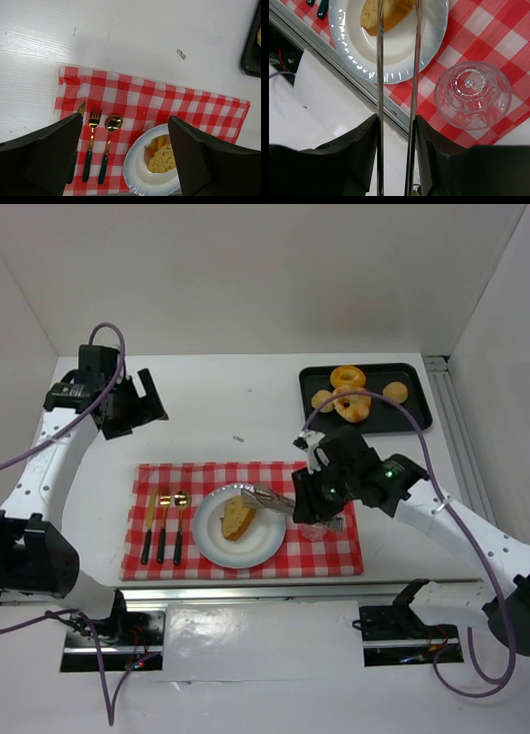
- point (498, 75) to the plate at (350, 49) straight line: 25.0 cm
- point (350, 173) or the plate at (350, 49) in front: point (350, 173)
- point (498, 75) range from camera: 24.0 cm
